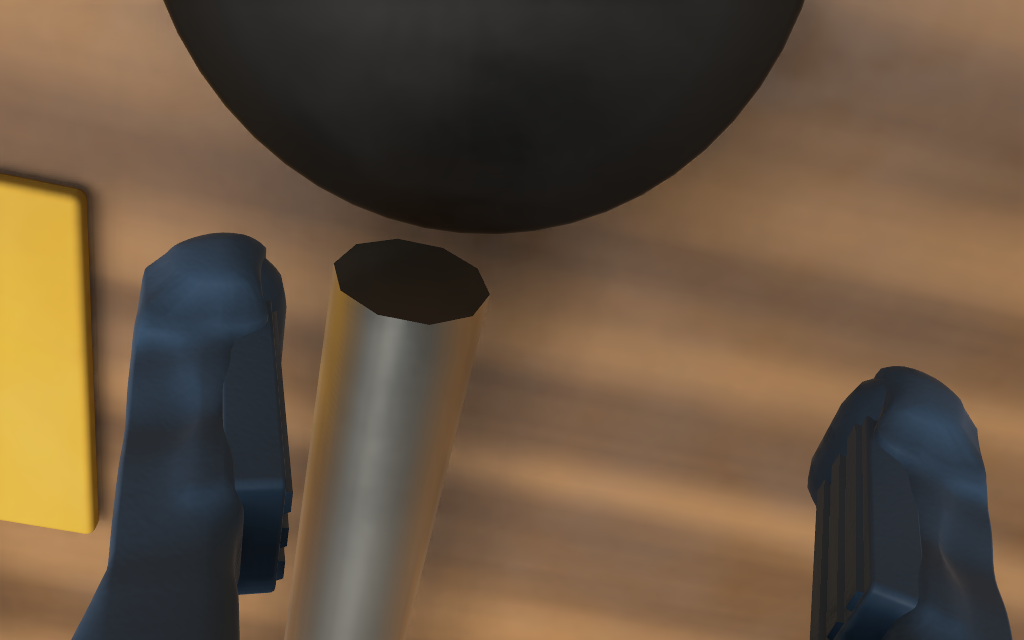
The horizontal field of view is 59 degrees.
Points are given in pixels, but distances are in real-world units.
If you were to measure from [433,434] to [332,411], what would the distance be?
0.69 inches

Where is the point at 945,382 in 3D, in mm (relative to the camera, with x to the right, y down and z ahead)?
(102, 15, 215)

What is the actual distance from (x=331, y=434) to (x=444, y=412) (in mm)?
20

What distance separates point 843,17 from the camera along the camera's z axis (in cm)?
17.0

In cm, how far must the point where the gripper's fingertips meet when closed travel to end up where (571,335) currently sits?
8.7

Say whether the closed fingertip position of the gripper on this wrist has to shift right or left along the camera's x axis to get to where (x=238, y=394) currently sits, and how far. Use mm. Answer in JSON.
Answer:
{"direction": "left", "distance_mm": 34}

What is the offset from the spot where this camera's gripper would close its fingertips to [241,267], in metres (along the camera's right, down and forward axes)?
(-0.038, -0.012, -0.019)

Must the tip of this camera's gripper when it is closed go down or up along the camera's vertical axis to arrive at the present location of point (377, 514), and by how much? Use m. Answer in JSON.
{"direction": "down", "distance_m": 0.028}

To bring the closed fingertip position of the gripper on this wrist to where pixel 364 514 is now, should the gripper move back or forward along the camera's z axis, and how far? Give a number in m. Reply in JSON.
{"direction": "forward", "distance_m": 0.040}

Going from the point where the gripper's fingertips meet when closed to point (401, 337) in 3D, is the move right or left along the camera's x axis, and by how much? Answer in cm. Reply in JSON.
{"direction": "left", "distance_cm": 2.4}

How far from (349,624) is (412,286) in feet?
0.242

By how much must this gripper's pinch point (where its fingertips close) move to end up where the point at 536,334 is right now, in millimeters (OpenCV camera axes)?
(-1, -3, 87)

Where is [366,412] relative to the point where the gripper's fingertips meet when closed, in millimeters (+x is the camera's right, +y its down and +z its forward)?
(-31, 9, 27)

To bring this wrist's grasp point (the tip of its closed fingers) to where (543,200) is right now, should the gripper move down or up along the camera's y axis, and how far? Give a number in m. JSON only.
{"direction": "up", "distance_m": 0.028}

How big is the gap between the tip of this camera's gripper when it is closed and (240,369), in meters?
0.044

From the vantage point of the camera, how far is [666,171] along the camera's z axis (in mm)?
166

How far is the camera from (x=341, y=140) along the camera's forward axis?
15.9cm

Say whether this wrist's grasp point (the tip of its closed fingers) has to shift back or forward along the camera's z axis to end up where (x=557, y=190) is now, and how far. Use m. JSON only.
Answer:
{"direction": "forward", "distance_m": 0.042}

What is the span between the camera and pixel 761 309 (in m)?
0.205

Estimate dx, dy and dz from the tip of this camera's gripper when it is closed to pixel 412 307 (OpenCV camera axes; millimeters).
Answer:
(-22, -8, 20)
